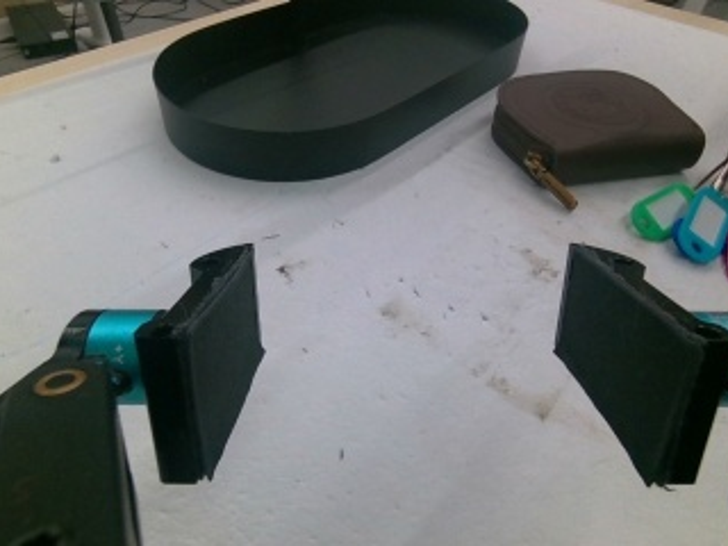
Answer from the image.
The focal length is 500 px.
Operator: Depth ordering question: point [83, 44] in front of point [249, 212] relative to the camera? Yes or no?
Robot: No.
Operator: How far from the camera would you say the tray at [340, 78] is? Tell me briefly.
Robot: Roughly 13.8 inches.
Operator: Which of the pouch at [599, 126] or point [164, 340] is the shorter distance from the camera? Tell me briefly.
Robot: It's point [164, 340].
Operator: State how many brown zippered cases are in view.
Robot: There is one brown zippered case.
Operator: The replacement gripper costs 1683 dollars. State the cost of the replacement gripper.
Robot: The replacement gripper costs 1683 dollars.
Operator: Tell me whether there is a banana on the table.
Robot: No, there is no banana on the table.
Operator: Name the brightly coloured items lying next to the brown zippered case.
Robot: Green and blue key tags
